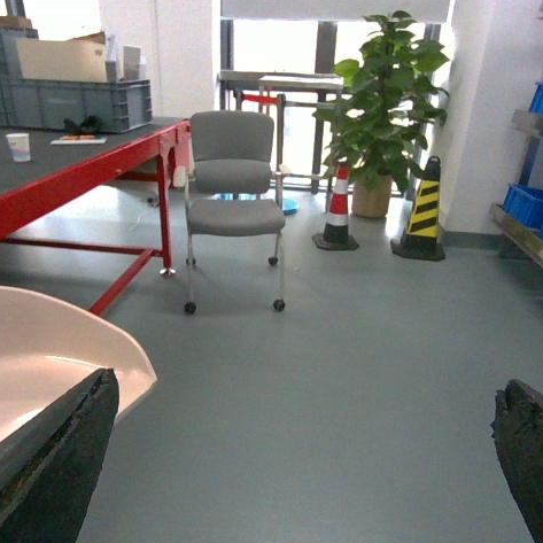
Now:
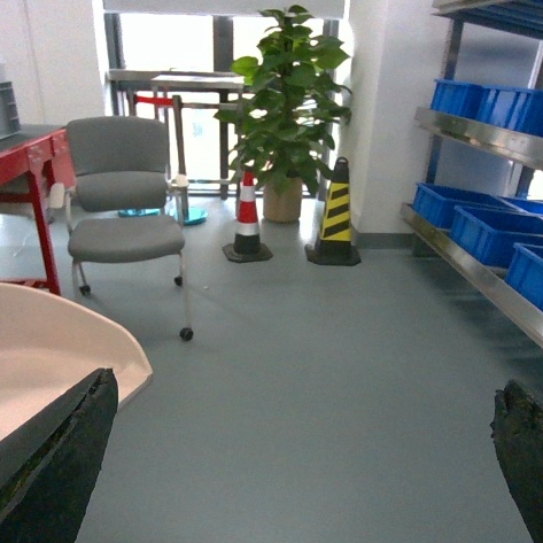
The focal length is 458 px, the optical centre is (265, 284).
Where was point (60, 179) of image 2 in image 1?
[181, 163]
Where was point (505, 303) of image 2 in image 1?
out of view
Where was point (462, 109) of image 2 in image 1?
out of view
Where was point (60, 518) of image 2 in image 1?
on the gripper
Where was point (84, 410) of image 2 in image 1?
on the gripper
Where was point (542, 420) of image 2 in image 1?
on the gripper
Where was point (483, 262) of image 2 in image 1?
out of view
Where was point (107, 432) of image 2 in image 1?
on the gripper
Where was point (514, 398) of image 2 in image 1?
on the gripper
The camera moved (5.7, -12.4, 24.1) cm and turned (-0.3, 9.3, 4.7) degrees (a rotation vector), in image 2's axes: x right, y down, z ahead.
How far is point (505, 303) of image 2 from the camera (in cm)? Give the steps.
Match in image 1: out of view, so can't triangulate
Depth by eye ≈ 186.2 cm
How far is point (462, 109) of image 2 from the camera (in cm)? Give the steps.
Match in image 1: out of view, so can't triangulate
Depth by eye ≈ 222.2 cm
